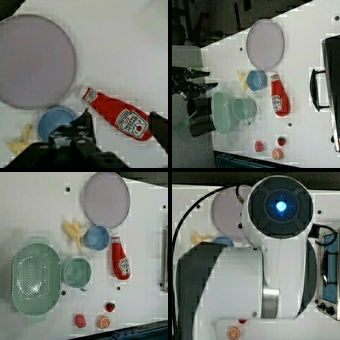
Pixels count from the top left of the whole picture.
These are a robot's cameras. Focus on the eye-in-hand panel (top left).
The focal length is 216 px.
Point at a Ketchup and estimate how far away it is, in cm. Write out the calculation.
Pixel: (118, 115)
Opposite edges: (112, 124), (125, 103)
Size in the image = sqrt((125 - 112)^2 + (124 - 103)^2) = 25 px
Actual size ≈ 6.4 cm
Depth = focal length * actual size / size in the image = 216 * 6.4 / 25 = 55.3 cm
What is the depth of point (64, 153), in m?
0.107
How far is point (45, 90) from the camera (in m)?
0.534
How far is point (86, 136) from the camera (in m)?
0.117
